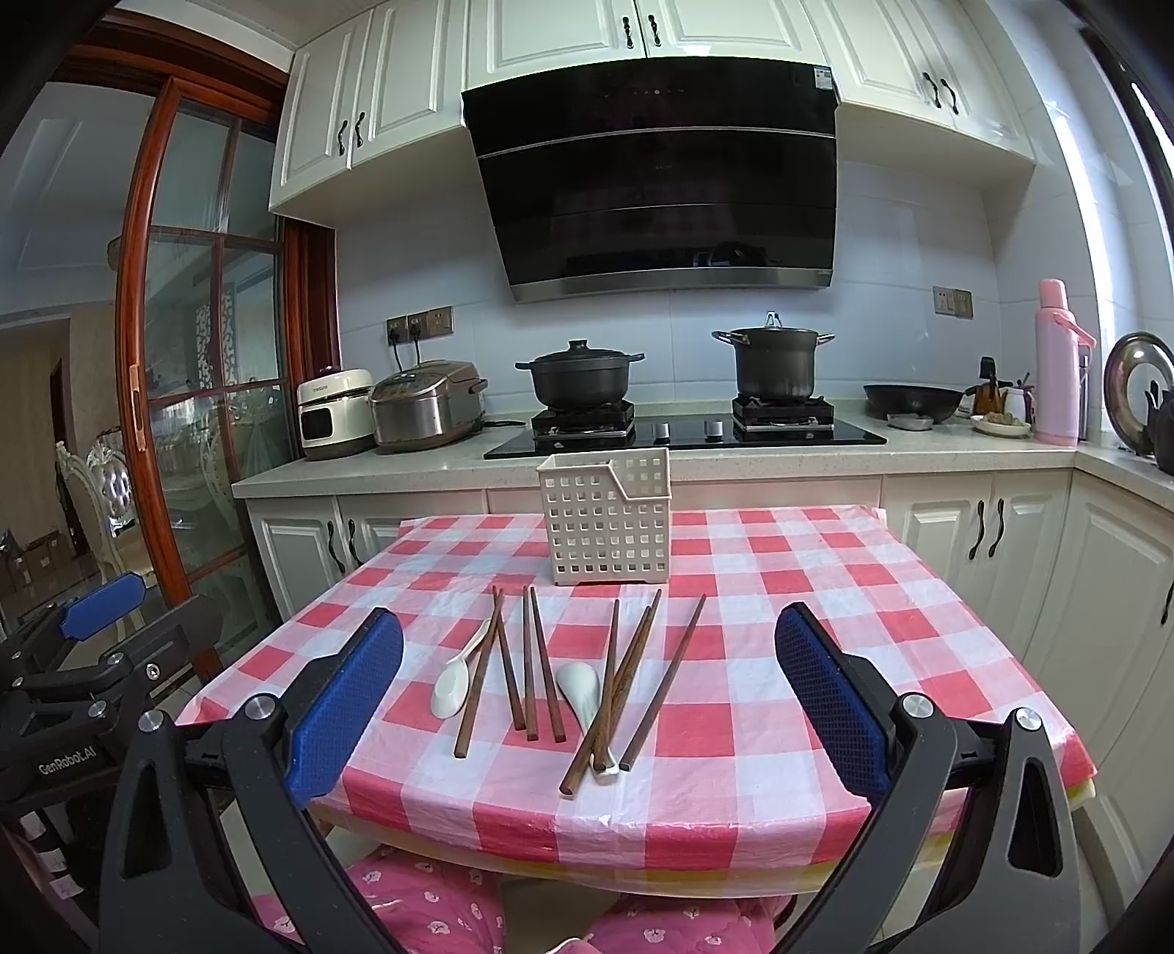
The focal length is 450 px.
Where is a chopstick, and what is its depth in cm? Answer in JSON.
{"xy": [662, 690], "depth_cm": 33.8}
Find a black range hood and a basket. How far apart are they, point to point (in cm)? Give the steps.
Black range hood: pixel (670, 170), depth ≈ 89.6 cm
Basket: pixel (605, 501), depth ≈ 50.2 cm
Gap across the image ≈ 80.2 cm
Depth gap = 89.6 - 50.2 = 39.4 cm
Total distance = √(gap across the image² + depth gap²) = √(80.2² + 39.4²) = 89.4 cm
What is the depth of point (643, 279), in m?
1.128
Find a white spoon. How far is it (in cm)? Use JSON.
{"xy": [577, 680], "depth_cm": 34.5}
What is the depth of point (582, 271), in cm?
112.5
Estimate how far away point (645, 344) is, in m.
1.269
